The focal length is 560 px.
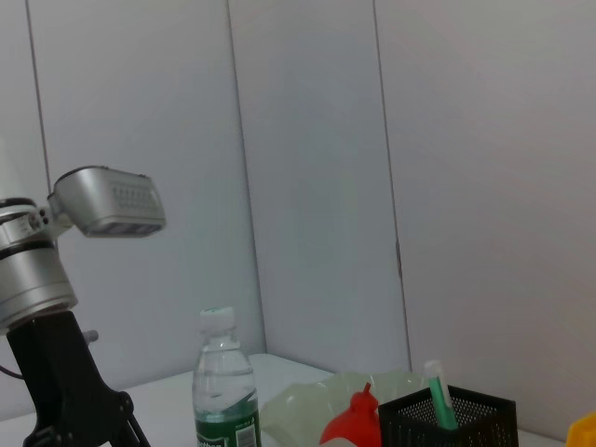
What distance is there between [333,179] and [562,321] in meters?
0.385

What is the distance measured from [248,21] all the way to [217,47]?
7.9cm

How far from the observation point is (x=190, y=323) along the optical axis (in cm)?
100.9

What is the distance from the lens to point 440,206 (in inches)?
26.58

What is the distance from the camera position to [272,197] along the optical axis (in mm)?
1000

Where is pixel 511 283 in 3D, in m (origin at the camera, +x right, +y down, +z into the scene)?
(0.222, 0.063, 0.608)

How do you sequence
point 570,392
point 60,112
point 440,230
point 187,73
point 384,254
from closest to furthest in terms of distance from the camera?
1. point 570,392
2. point 440,230
3. point 384,254
4. point 60,112
5. point 187,73

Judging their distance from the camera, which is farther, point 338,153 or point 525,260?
point 338,153

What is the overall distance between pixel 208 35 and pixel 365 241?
505mm

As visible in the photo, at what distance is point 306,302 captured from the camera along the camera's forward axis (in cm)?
94.3

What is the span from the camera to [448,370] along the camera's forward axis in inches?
27.39

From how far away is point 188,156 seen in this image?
100.8 cm

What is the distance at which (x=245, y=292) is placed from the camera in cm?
106.9

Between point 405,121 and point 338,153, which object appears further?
point 338,153

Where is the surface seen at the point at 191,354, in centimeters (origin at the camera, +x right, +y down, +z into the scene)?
(-20.2, 23.2, 101.0)

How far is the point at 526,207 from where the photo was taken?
1.910ft

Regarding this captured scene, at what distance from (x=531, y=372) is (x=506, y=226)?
0.511ft

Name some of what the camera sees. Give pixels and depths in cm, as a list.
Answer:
- fruit plate [306, 411]: 64.1 cm
- pen holder [419, 427]: 39.1 cm
